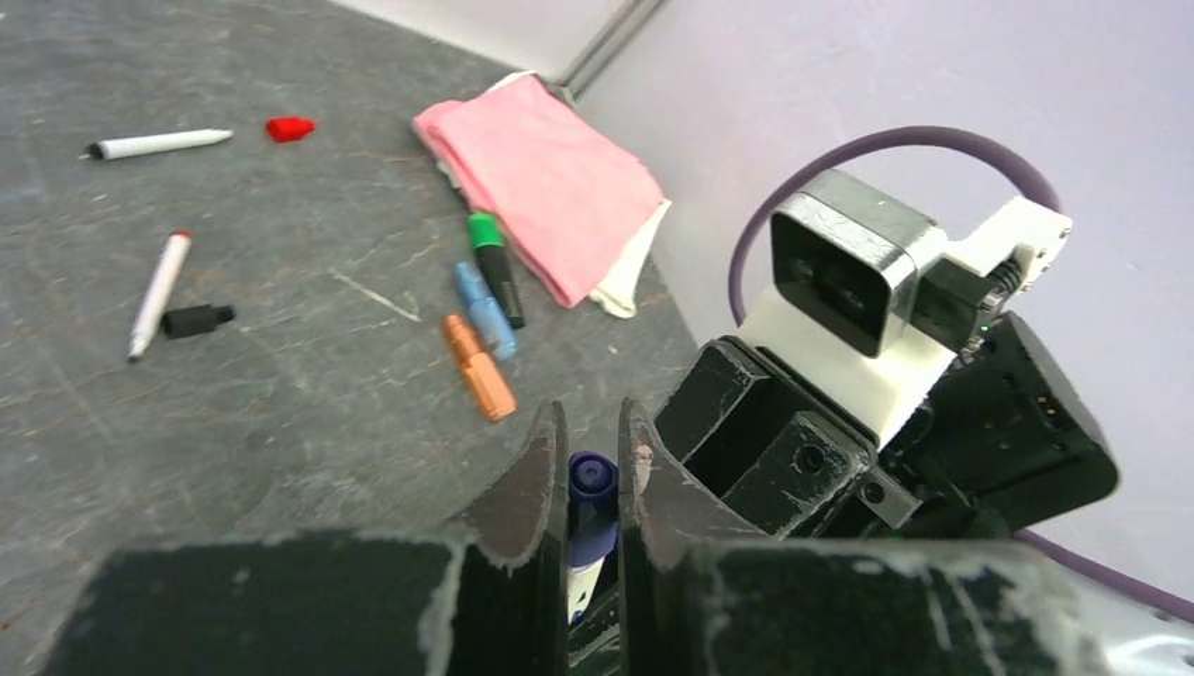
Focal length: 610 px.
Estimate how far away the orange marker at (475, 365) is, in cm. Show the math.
Actual span: about 8.4 cm
Opposite edges: (448, 317), (504, 416)
Apparent span = sqrt((504 - 448)^2 + (416 - 317)^2) = 114 px
Depth = focal length * actual span / apparent span = 610 * 8.4 / 114 = 44.9 cm
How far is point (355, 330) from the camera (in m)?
0.399
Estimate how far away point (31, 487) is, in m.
0.255
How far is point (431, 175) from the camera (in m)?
0.525
